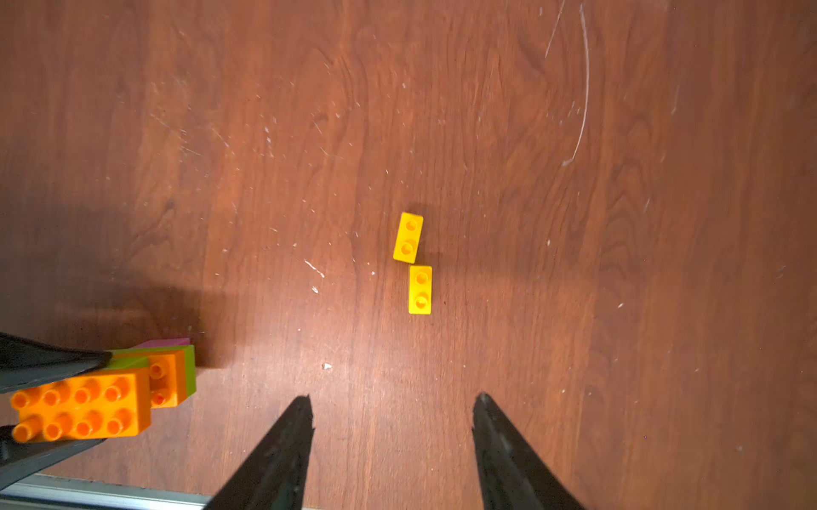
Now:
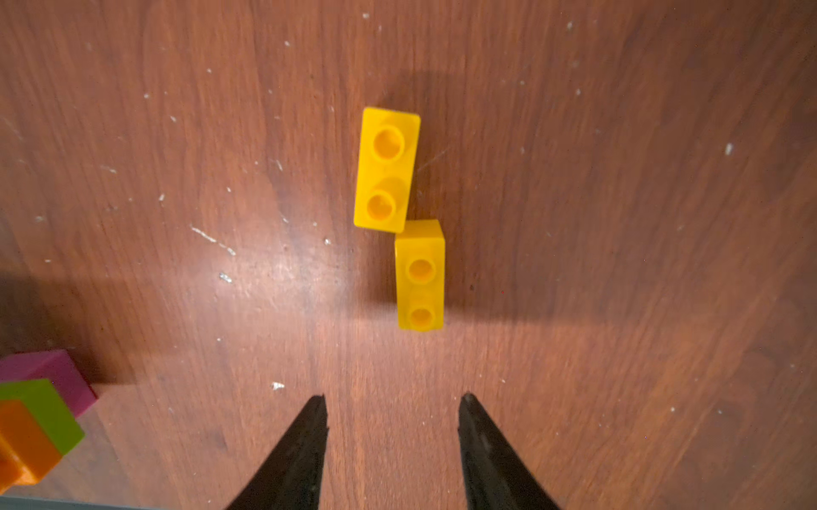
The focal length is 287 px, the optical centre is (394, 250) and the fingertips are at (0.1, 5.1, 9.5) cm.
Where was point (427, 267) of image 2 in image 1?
[424, 278]
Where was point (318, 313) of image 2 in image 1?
[362, 313]
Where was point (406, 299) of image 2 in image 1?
[413, 294]
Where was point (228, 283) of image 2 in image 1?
[315, 293]
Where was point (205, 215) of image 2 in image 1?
[314, 255]
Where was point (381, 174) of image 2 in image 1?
[407, 236]
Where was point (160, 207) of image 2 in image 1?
[292, 249]
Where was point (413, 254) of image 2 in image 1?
[419, 271]
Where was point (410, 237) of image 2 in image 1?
[417, 265]
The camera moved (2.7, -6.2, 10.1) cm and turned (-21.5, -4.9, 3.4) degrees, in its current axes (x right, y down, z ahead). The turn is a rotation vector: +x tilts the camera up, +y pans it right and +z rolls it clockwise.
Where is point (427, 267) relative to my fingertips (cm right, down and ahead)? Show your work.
Same point in image 1: (424, 278)
Lens distortion: small
Without the rotation = (424, 278) rotated by (21.5, 4.9, -3.4) degrees = (449, 165)
Parallax in y = 165 - 267 = -102 px
Pixels from centre = 165 - 250 = -85 px
Depth = (focal length × move down - pixels from centre × move ahead) / parallax = (287 × (-6.2) - (-85) × 10.1) / (-102) = (-1779.4 - (-858.5)) / (-102) = -920.9 / (-102) = 9.0 cm
Right of the camera = (x - centre x) × depth / focal length = (427 - 394) × 9.0 / 287 = 1.0 cm
Down from the camera = (y - centre y) × depth / focal length = (267 - 250) × 9.0 / 287 = 0.5 cm
Offset = (right, down, depth) - fingertips = (1.0, 0.5, 9.0) - (0.1, 5.1, 9.5) = (0.9, -4.6, -0.5) cm
Between the fingers? no
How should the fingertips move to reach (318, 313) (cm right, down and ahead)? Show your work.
Same point in image 1: (362, 313)
Lens distortion: small
Without the rotation = (362, 313) rotated by (21.5, 4.9, -3.4) degrees = (388, 205)
Parallax in y = 205 - 313 = -108 px
Pixels from centre = 205 - 250 = -45 px
Depth = (focal length × move down - pixels from centre × move ahead) / parallax = (287 × (-6.2) - (-45) × 10.1) / (-108) = (-1779.4 - (-454.5)) / (-108) = -1324.9 / (-108) = 12.3 cm
Right of the camera ≈ -3.3 cm
Down from the camera ≈ 2.5 cm
Offset = (right, down, depth) - fingertips = (-3.3, 2.5, 12.3) - (0.1, 5.1, 9.5) = (-3.4, -2.6, 2.8) cm
Between the fingers? no
